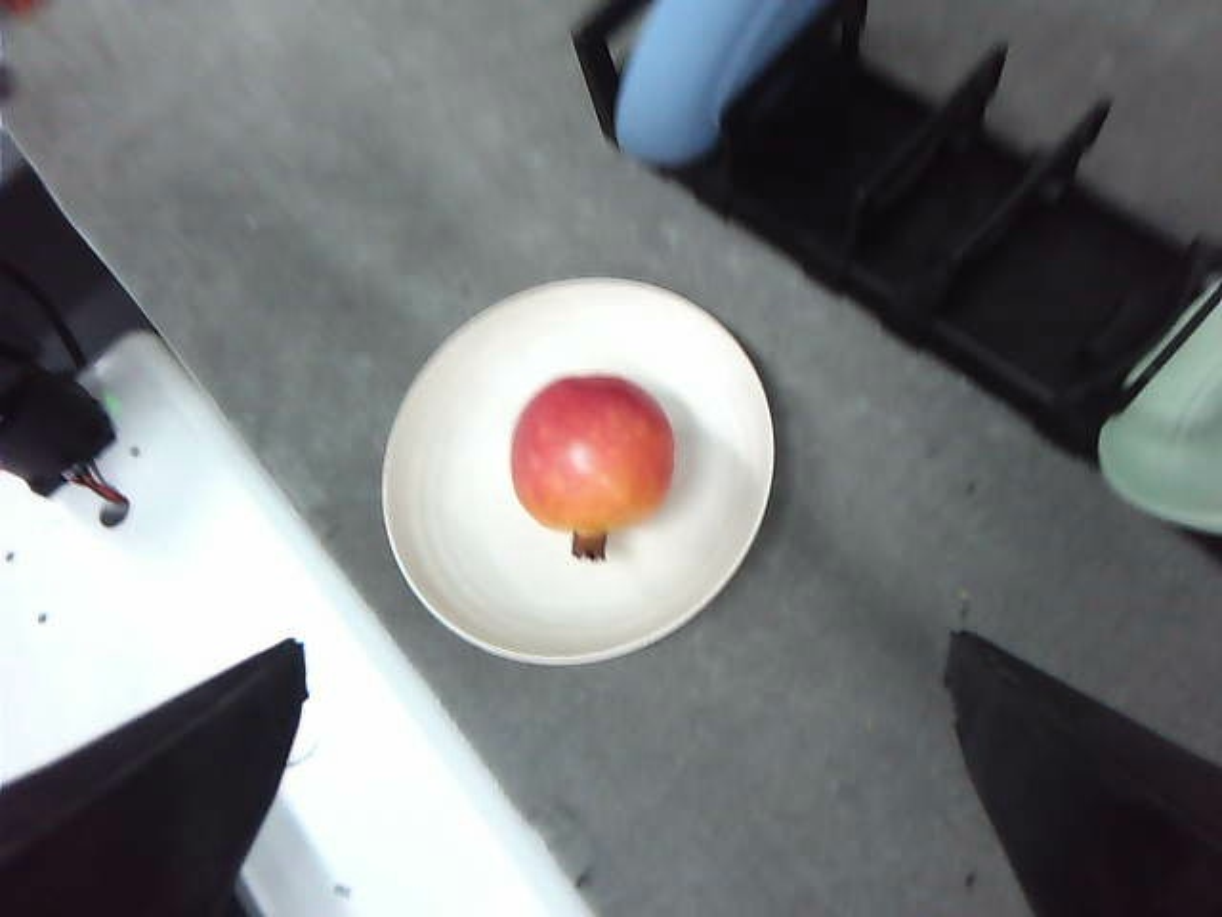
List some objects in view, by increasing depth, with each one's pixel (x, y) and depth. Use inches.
white plate: [1161, 453]; 14.4 in
red pomegranate: [592, 457]; 14.9 in
white plate: [459, 533]; 17.5 in
black dish rack: [986, 255]; 17.6 in

